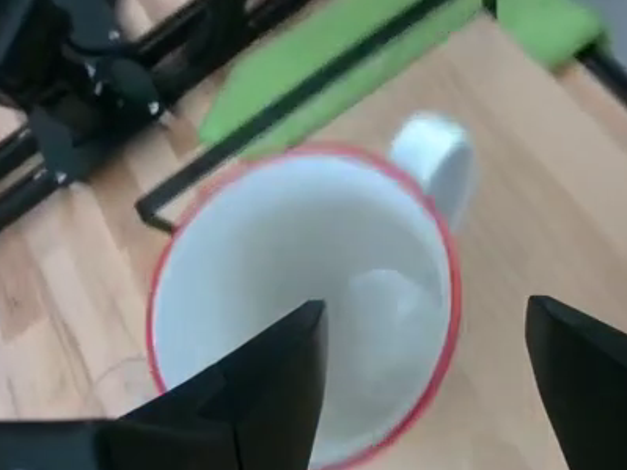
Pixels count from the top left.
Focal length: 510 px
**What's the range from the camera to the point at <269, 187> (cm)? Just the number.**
14.9

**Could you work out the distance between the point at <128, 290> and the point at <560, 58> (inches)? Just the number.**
16.0

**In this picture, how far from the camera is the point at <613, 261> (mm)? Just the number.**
199

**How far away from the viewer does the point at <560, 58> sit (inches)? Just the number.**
14.7

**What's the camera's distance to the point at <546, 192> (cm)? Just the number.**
21.6

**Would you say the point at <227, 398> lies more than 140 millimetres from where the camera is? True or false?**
False.

